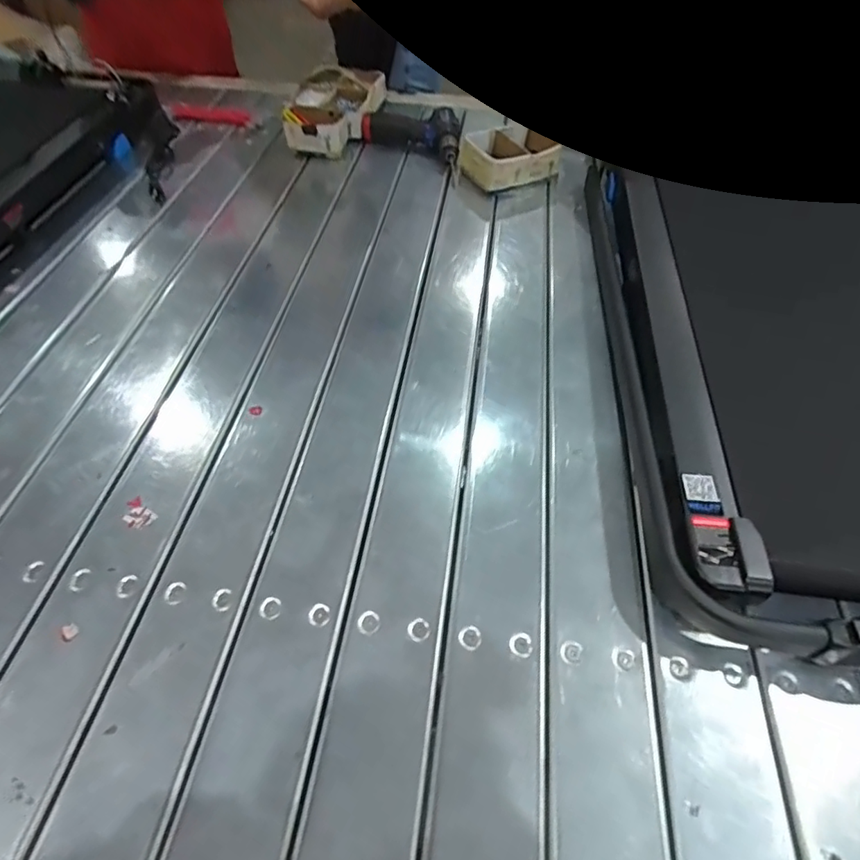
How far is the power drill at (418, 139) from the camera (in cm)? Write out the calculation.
Opposite edges: (363, 115), (459, 148)
Physical size: about 21.4 cm
Size in pixels = sqrt((459 - 363)^2 + (148 - 115)^2) = 102 px
Focal length: about 550 px
Depth = focal length * physical size / size in pixels = 550 * 21.4 / 102 = 115.4 cm
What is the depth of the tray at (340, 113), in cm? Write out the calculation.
Opposite edges: (283, 107), (381, 107)
Physical size: about 22.1 cm
Size in pixels = 381 - 283 = 98 px
Depth = focal length * physical size / size in pixels = 550 * 22.1 / 98 = 124.0 cm
